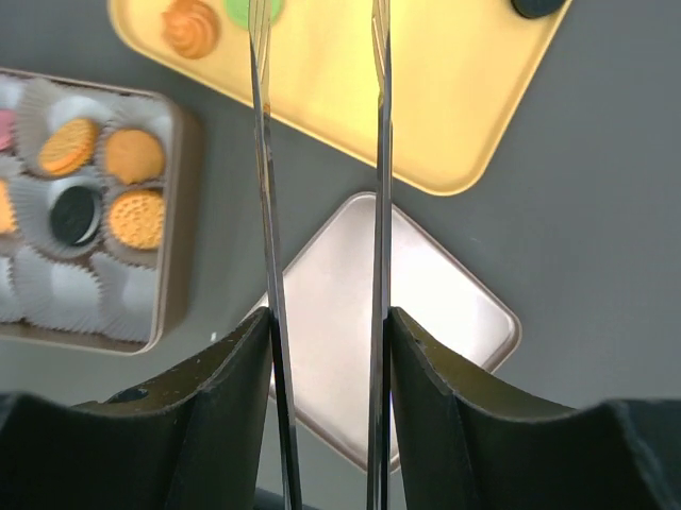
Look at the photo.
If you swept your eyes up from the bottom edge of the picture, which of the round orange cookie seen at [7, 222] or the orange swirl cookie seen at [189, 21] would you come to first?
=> the round orange cookie
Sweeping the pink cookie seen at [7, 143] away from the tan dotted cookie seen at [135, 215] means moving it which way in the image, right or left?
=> left
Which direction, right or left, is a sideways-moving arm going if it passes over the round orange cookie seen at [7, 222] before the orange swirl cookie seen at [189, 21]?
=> right
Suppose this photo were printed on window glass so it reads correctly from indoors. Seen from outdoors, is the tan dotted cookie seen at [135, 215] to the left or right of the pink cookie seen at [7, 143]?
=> left
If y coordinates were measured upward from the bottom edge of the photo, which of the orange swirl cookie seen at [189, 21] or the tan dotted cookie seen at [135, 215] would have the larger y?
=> the orange swirl cookie
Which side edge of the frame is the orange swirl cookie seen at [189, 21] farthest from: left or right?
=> right
